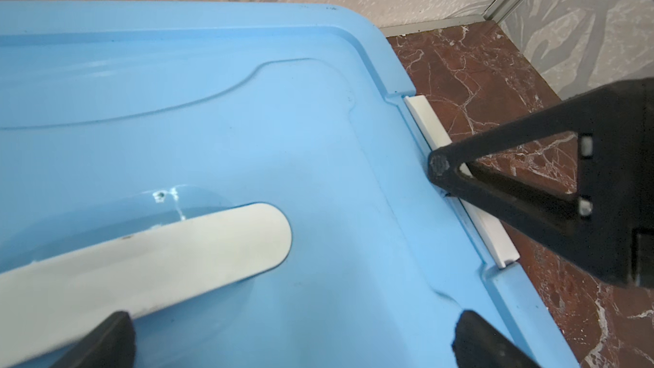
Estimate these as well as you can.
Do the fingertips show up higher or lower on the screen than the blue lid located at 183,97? lower
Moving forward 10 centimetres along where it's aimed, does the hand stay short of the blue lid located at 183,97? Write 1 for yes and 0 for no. 0
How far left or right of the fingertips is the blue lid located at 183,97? left by 0.05 metres
